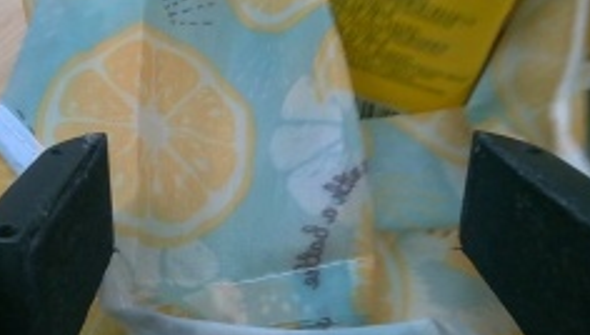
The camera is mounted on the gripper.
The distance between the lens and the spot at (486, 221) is 9.6 centimetres.
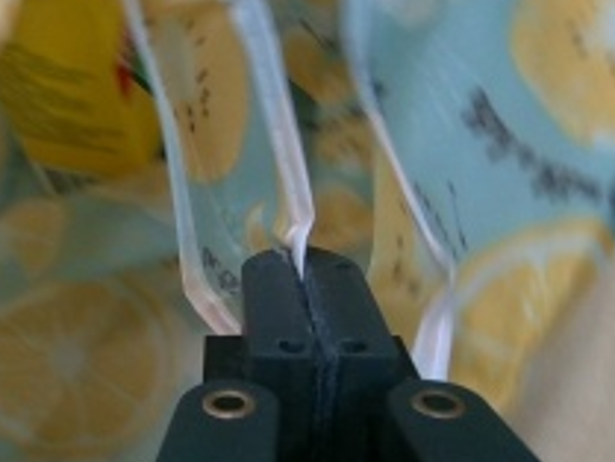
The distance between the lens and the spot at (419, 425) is 6.8 centimetres.
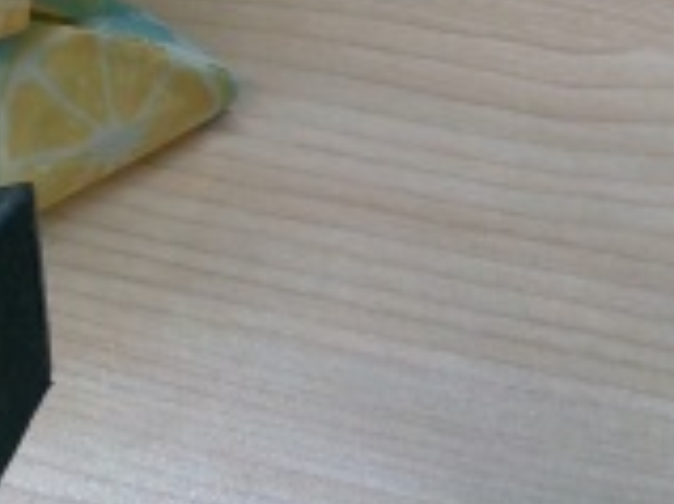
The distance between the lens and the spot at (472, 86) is 18.4 centimetres.
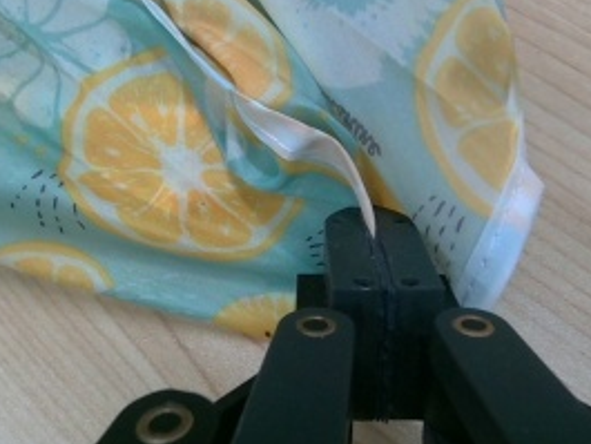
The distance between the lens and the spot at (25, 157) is 10.8 centimetres.
